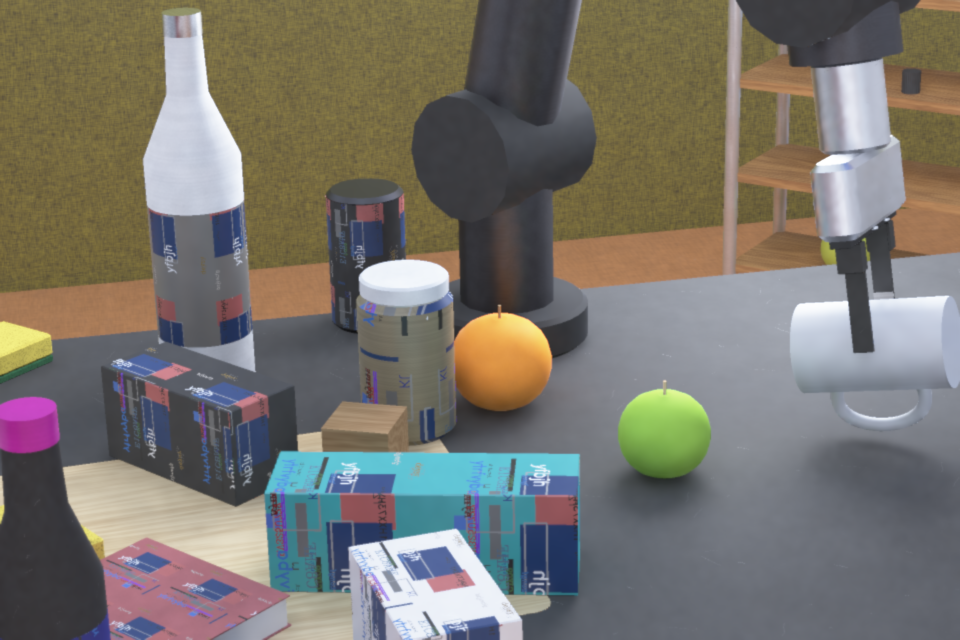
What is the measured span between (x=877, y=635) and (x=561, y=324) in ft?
1.629

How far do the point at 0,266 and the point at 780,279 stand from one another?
2.420 metres

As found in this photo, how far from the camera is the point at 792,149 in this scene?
3141 mm

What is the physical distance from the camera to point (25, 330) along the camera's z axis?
1.674 m

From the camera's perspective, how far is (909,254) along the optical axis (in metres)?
3.104

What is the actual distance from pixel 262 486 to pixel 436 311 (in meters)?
0.180

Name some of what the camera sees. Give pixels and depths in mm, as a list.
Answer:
- bottle [197,209]: 1547 mm
- box [198,420]: 1406 mm

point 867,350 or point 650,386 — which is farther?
point 650,386

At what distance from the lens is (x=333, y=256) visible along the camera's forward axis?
1.703 m

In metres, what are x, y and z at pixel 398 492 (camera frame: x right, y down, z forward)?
(-0.051, 0.109, 1.261)

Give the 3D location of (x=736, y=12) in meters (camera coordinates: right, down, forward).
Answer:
(0.376, -0.451, 2.936)

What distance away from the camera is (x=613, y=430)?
59.73 inches

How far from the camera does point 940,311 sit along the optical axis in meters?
1.415

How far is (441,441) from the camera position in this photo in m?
1.505

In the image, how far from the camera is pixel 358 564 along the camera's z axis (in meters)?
1.150

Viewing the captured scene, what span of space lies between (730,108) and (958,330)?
5.141 feet

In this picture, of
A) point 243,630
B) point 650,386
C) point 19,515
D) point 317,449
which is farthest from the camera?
point 650,386

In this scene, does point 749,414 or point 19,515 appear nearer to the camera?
point 19,515
